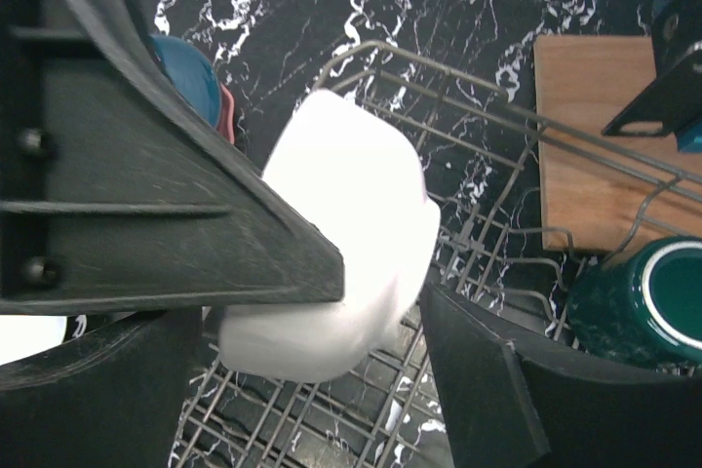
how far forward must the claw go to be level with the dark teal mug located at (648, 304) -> about 5.3 centimeters
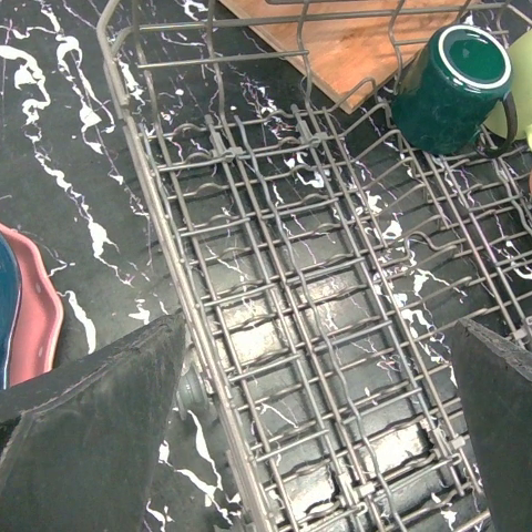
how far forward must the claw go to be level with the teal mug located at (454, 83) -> about 29.2 centimeters
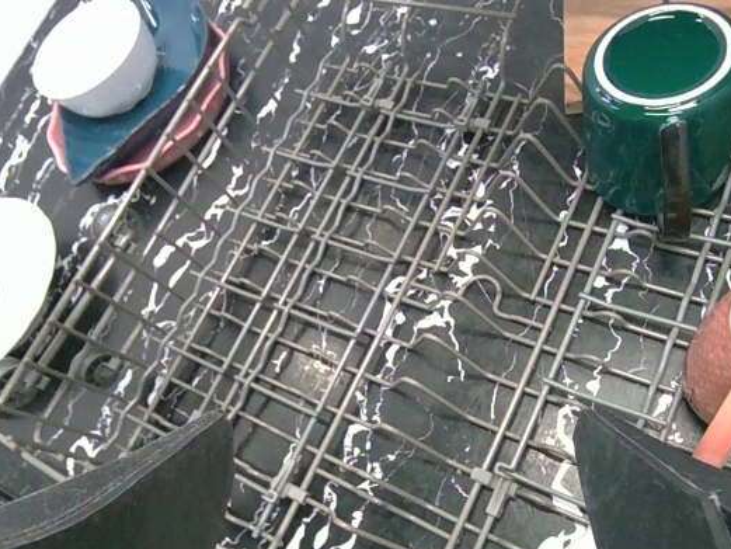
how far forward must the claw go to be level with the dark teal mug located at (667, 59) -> about 23.8 centimeters
